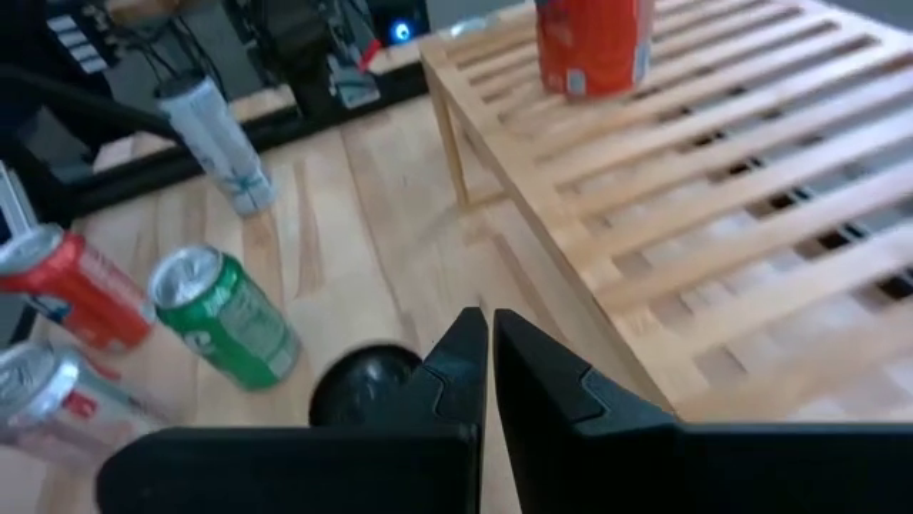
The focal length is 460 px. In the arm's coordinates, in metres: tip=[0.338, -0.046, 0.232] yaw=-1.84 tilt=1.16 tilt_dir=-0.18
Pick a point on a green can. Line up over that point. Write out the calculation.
Green can: pixel (214, 306)
Going straight down, the gripper lands at: (529, 453)
Offset right in the picture: about -0.201 m
Offset up in the picture: about 0.131 m
Picture right, in the arm's axes = (cos(yaw), sin(yaw)) = (cos(-1.84), sin(-1.84)) = (-0.266, -0.964)
Picture up, in the arm's axes = (-sin(yaw), cos(yaw)) = (0.964, -0.266)
Move = offset right * picture right + offset up * picture up = -0.201 * (-0.266, -0.964) + 0.131 * (0.964, -0.266) = (0.180, 0.159) m
Target = tip + move = (0.338, -0.046) + (0.180, 0.159) = (0.518, 0.113) m
Distance to move = sqrt(0.180^2 + 0.159^2) = 0.240 m
Lined up before moving (within 0.02 m)? 0.240 >= 0.02, so no
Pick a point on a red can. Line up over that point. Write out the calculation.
Red can: pixel (80, 291)
Going straight down, the gripper lands at: (529, 453)
Offset right in the picture: about -0.362 m
Offset up in the picture: about 0.187 m
Picture right, in the arm's axes = (cos(yaw), sin(yaw)) = (cos(-1.84), sin(-1.84)) = (-0.266, -0.964)
Picture up, in the arm's axes = (-sin(yaw), cos(yaw)) = (0.964, -0.266)
Move = offset right * picture right + offset up * picture up = -0.362 * (-0.266, -0.964) + 0.187 * (0.964, -0.266) = (0.277, 0.299) m
Target = tip + move = (0.338, -0.046) + (0.277, 0.299) = (0.615, 0.253) m
Distance to move = sqrt(0.277^2 + 0.299^2) = 0.408 m
Lined up before moving (within 0.02 m)? 0.408 >= 0.02, so no
